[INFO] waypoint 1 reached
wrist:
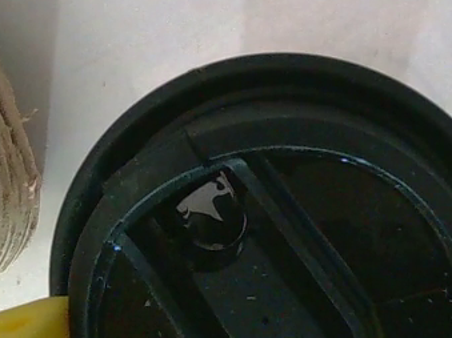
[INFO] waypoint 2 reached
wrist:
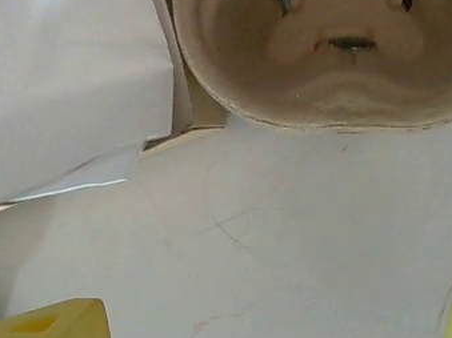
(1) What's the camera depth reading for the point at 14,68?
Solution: The camera is 0.230 m from the point at 14,68.
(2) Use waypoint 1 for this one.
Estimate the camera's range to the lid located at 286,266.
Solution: Estimated at 0.085 m.
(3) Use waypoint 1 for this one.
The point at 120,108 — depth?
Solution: 0.214 m, roughly.
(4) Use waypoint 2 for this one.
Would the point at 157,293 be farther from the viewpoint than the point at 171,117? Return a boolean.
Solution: True
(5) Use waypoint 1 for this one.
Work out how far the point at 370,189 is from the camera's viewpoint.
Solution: That's 0.082 m.
